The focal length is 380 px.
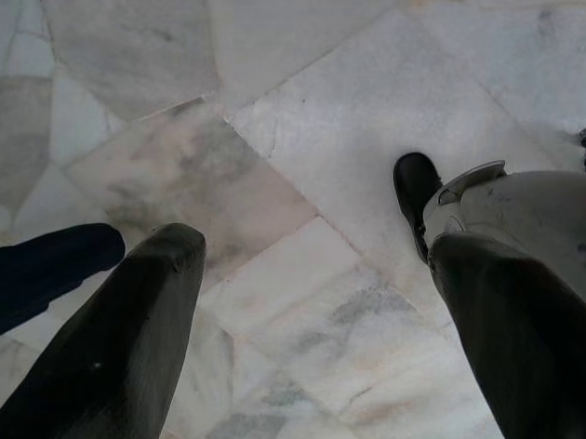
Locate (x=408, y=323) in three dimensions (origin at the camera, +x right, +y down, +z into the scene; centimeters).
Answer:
(20.6, 18.4, 66.4)

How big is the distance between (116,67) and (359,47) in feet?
1.40

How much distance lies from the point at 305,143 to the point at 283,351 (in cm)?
39.4

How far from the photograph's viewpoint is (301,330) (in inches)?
27.74

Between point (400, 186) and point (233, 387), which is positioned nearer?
point (400, 186)

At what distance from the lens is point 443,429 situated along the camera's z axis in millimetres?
701

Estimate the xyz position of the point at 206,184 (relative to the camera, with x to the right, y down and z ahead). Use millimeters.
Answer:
(-157, -63, 678)

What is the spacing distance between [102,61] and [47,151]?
213 mm

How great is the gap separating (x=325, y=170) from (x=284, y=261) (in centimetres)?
18.0

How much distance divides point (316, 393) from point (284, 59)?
616mm

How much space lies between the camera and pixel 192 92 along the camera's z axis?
64.8 cm

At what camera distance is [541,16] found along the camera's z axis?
53.7 cm

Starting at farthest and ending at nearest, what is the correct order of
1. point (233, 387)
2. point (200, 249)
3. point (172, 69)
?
point (233, 387), point (172, 69), point (200, 249)

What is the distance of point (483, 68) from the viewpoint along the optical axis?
0.56m

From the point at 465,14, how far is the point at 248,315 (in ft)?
2.03

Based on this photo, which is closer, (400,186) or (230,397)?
(400,186)

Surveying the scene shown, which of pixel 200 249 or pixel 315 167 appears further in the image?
pixel 315 167

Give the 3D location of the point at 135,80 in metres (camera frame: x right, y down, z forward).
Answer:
(-0.281, -0.248, 0.664)

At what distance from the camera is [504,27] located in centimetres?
54.8

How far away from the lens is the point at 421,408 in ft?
2.29

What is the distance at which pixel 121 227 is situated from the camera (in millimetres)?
733

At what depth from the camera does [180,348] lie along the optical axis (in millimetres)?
81

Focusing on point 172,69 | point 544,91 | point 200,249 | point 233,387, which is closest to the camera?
point 200,249
